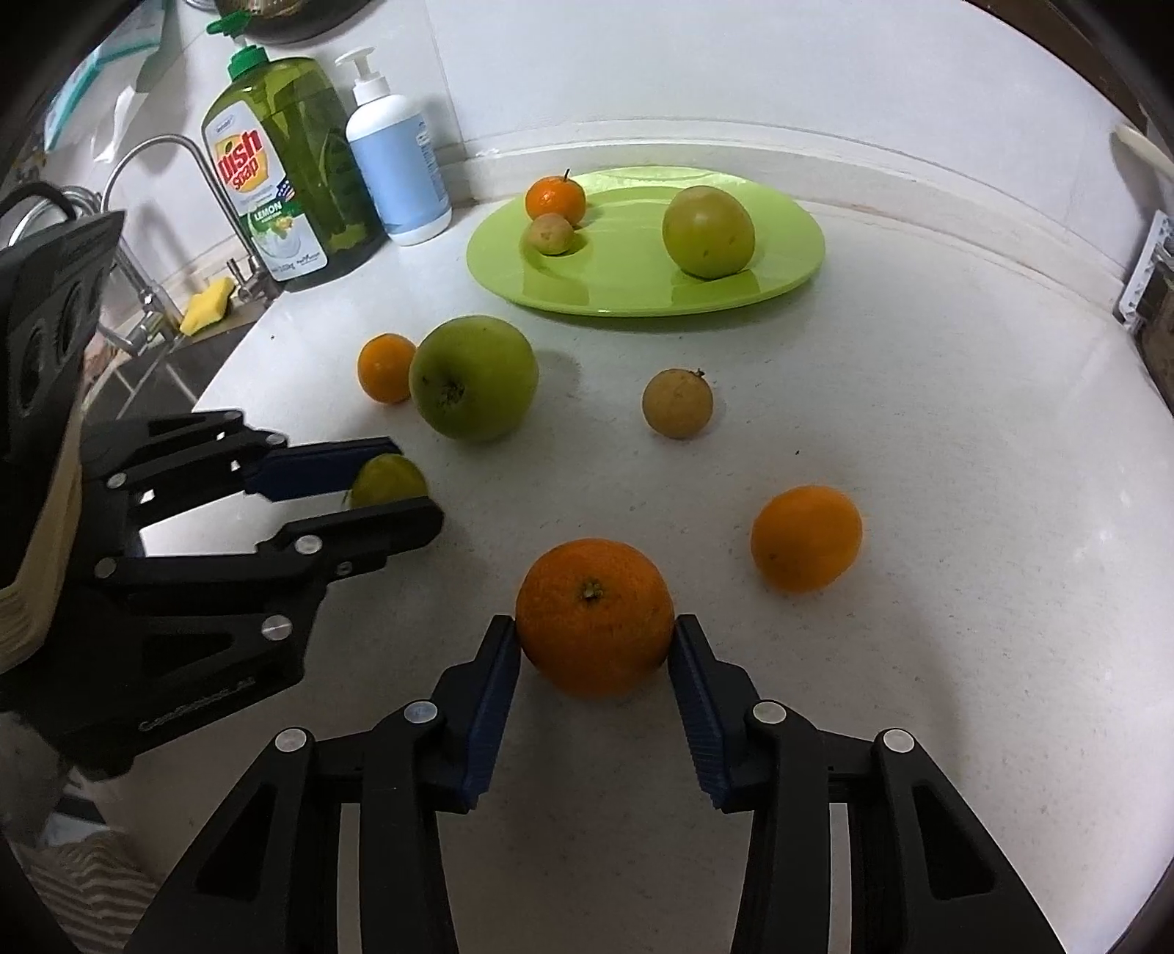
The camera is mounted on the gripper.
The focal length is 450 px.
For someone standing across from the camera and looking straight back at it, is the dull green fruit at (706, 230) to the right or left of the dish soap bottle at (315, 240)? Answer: left
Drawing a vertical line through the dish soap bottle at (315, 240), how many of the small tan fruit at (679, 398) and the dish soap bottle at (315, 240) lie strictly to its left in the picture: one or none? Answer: none
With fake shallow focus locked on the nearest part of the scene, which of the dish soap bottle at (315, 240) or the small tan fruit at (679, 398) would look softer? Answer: the dish soap bottle
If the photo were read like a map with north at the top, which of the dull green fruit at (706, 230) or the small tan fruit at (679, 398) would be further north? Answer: the dull green fruit
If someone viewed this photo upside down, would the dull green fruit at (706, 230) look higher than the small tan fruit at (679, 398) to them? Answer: no
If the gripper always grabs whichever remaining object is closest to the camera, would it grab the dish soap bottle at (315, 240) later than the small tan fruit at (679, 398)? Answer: yes
